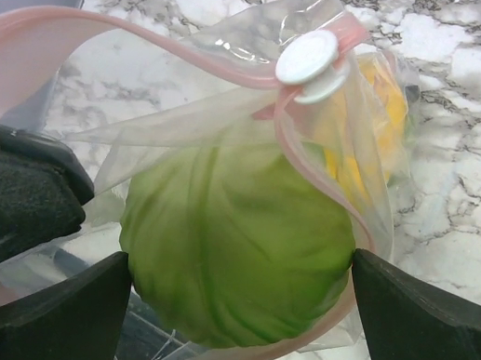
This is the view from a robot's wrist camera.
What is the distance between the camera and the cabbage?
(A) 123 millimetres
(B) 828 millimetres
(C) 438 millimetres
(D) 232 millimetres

(A)

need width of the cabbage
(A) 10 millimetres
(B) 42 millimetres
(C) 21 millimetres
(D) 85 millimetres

(D)

